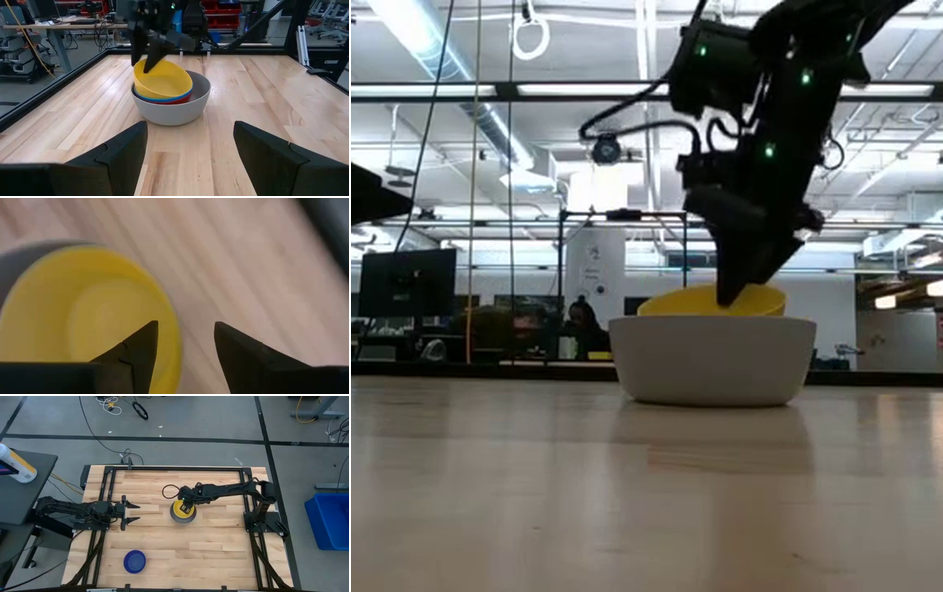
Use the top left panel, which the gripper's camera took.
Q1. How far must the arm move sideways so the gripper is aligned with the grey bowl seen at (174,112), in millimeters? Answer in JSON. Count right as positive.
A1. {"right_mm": -13}

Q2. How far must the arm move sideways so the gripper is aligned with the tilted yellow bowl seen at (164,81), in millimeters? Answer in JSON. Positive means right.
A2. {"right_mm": -36}

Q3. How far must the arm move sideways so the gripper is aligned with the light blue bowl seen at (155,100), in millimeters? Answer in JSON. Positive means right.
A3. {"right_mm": -46}

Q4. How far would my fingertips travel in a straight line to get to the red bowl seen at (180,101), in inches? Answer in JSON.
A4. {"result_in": 8.1}

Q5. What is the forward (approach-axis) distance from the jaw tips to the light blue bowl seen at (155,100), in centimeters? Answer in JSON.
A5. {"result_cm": 19.5}

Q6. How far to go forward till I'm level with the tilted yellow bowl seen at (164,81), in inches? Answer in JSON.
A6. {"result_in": 10.5}

